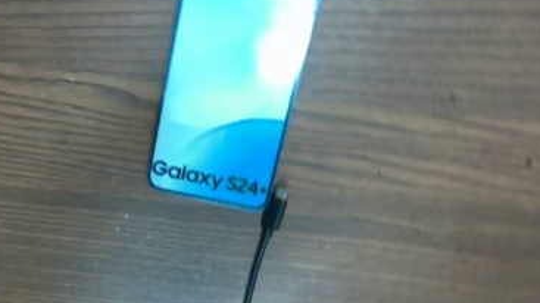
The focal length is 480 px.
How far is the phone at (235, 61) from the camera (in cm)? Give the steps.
True size ≈ 7.4 cm
Endpoints: (171, 49), (300, 75)
Size in the image = sqrt((300 - 171)^2 + (75 - 49)^2) = 132 px
Depth = focal length * true size / size in the image = 480 * 7.4 / 132 = 26.9 cm
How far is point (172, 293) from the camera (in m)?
0.316
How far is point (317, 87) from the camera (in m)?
0.284
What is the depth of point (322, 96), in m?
0.285
